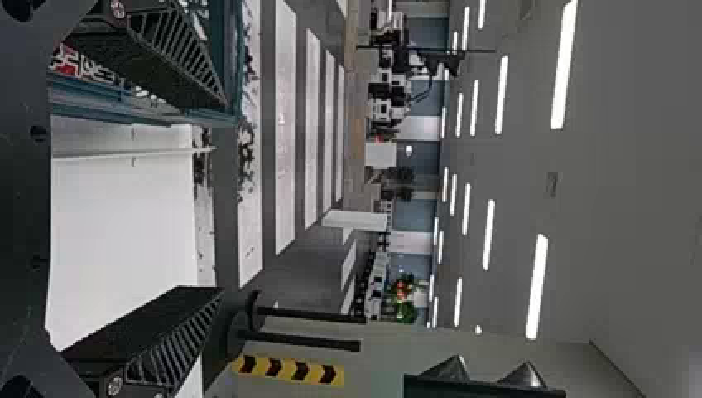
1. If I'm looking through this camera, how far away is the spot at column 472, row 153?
825 cm
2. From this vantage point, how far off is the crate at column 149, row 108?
31 cm
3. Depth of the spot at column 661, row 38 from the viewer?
230 cm
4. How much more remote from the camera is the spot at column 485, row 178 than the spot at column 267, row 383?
448 cm
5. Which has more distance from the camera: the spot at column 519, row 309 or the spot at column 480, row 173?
the spot at column 480, row 173
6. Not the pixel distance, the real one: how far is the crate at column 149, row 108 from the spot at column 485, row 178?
718 cm
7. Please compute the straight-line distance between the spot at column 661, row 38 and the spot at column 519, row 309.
338 cm
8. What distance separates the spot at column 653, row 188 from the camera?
229 cm
